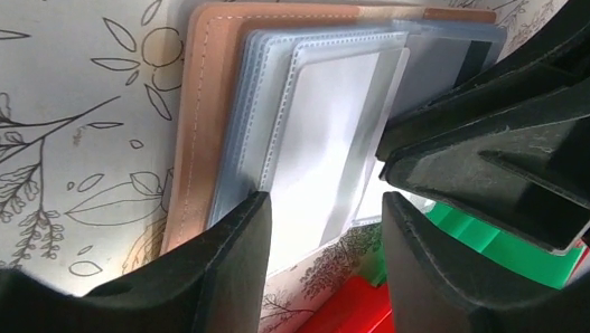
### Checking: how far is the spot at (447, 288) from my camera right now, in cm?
7.1

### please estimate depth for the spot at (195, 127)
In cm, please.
13.1

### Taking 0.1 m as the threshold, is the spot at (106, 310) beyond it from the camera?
no

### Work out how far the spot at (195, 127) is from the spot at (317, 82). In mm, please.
38

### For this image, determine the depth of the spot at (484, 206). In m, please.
0.184

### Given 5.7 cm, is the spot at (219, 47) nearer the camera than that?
no

